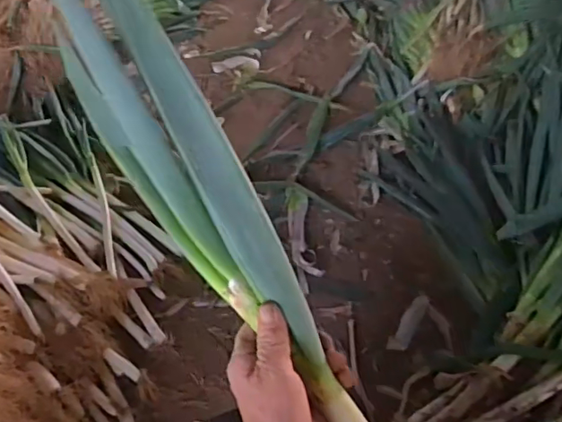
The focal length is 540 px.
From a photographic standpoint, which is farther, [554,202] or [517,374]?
[554,202]

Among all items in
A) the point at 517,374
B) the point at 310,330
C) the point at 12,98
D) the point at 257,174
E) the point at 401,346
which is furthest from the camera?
the point at 12,98

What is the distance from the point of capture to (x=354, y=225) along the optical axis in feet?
3.82

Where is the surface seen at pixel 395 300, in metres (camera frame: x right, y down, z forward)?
(0.210, 0.171, 1.047)

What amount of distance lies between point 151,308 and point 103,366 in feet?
0.47

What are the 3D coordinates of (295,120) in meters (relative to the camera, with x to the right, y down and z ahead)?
(0.029, -0.235, 1.411)

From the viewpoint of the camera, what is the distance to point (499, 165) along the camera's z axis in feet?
3.76

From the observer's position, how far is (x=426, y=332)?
1023 millimetres

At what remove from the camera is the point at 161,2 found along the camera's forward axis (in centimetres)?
178.2

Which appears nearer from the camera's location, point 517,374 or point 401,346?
point 517,374

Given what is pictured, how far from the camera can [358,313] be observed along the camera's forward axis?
103.9cm

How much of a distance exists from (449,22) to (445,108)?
24.9 cm

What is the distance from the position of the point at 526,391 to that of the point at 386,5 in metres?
1.29

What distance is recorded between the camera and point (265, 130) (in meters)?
1.38

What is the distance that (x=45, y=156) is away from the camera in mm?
1251

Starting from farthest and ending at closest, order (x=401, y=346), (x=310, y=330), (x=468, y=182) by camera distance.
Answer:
(x=468, y=182), (x=401, y=346), (x=310, y=330)

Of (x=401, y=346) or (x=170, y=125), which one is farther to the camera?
(x=401, y=346)

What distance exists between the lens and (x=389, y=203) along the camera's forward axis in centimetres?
119.7

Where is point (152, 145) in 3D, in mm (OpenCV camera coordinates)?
(-109, -54, 439)

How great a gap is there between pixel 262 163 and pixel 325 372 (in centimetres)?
92.7

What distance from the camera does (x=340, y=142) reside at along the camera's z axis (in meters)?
1.33

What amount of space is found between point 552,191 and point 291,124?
63.2 cm

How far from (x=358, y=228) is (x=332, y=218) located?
0.202 ft
